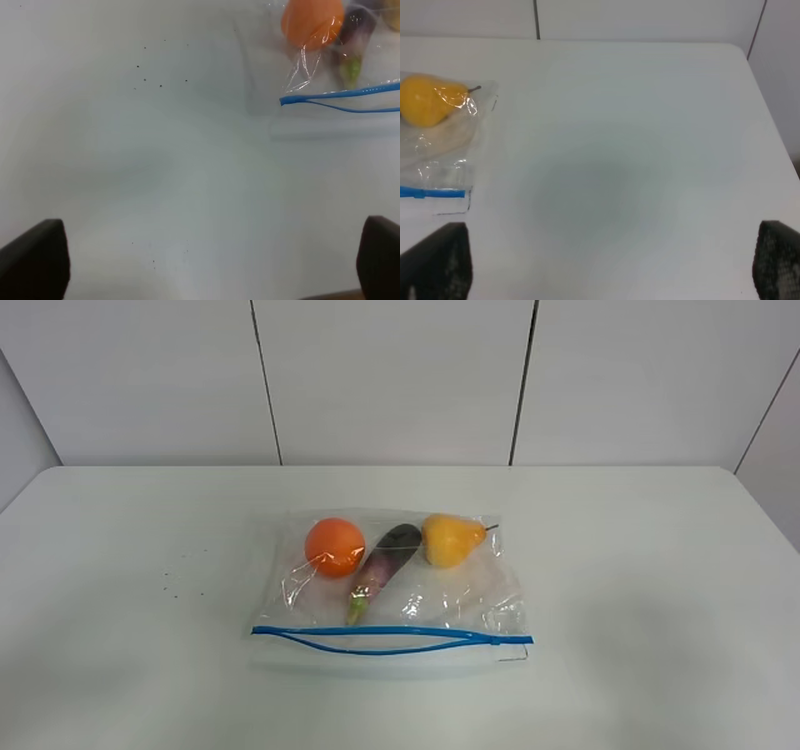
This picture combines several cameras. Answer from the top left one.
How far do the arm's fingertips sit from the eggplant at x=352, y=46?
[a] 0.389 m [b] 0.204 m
[a] 0.389 m
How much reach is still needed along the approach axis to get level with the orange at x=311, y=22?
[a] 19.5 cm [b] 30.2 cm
[b] 30.2 cm
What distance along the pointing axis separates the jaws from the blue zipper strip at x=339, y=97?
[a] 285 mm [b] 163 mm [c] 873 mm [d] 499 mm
[a] 285 mm
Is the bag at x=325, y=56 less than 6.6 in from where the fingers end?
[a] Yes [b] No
[b] No
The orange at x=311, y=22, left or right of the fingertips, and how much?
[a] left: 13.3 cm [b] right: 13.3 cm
[b] right: 13.3 cm
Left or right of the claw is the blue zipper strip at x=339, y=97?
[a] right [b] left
[a] right
